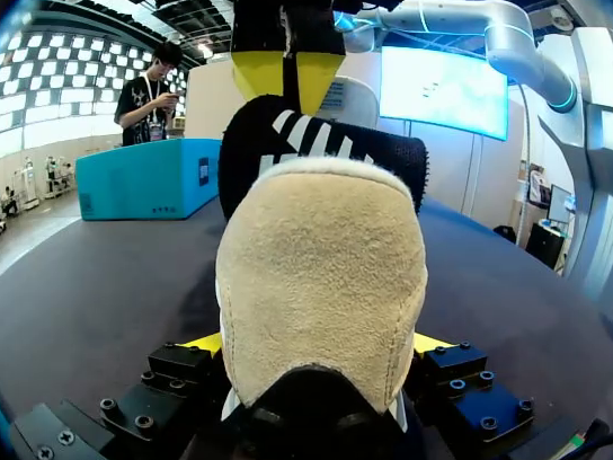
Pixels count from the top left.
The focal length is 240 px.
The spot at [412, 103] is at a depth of 60 in.
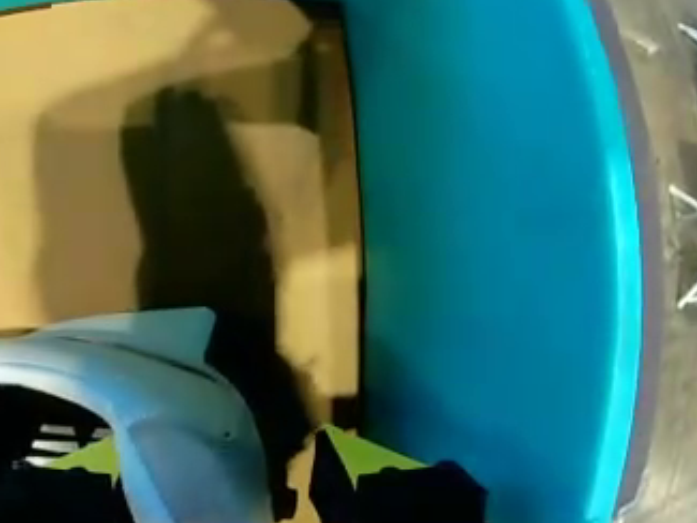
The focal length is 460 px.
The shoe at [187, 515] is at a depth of 3 in.
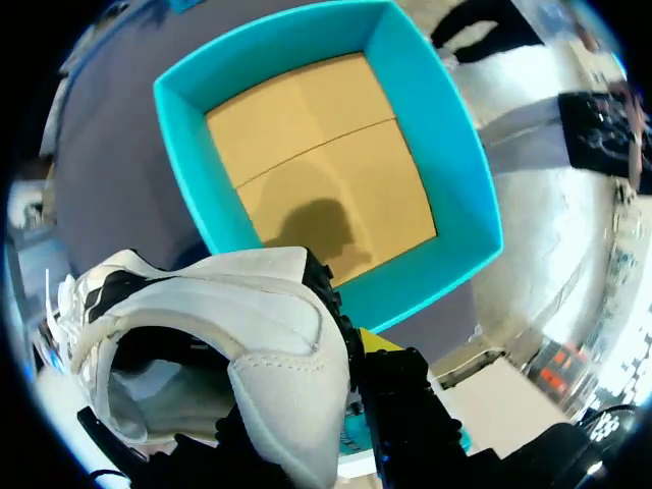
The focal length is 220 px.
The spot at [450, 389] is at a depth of 60 in.
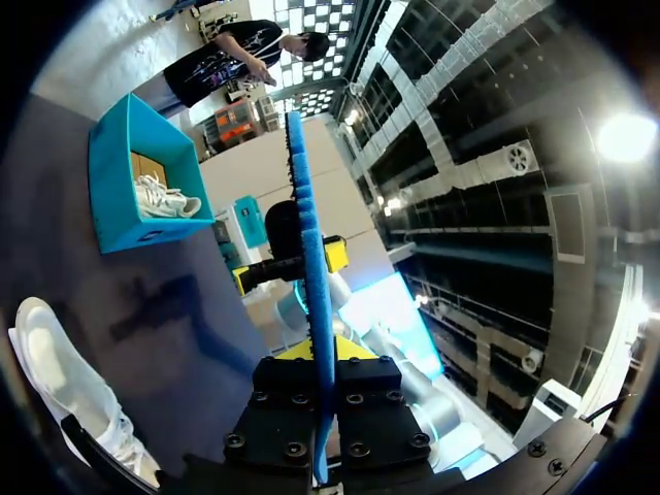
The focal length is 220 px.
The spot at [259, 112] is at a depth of 136 in.
